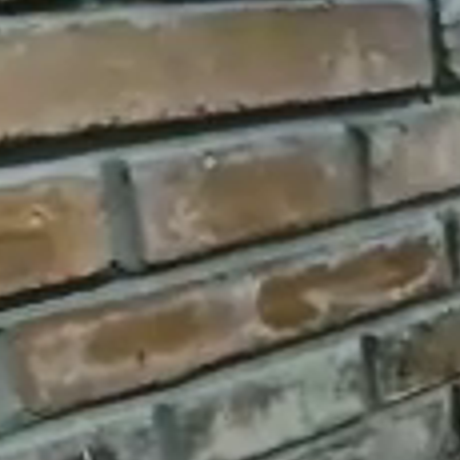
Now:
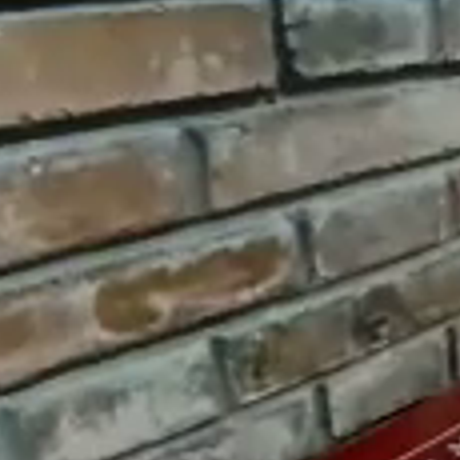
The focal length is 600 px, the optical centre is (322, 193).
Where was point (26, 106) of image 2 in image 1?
[201, 98]
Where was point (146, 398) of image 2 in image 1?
[297, 395]
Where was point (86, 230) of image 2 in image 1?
[253, 224]
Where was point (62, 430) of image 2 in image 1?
[216, 426]
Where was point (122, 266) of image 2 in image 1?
[284, 261]
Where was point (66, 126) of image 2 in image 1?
[238, 119]
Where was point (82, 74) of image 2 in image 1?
[255, 67]
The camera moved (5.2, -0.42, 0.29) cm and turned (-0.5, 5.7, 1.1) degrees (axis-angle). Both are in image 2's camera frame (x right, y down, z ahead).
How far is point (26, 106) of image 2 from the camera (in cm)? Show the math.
Same point in image 1: (201, 98)
Lens distortion: too large to triangulate
Estimated depth ≈ 25.2 cm
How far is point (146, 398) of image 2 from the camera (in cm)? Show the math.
Same point in image 1: (297, 395)
Lens distortion: too large to triangulate
Estimated depth ≈ 30.4 cm
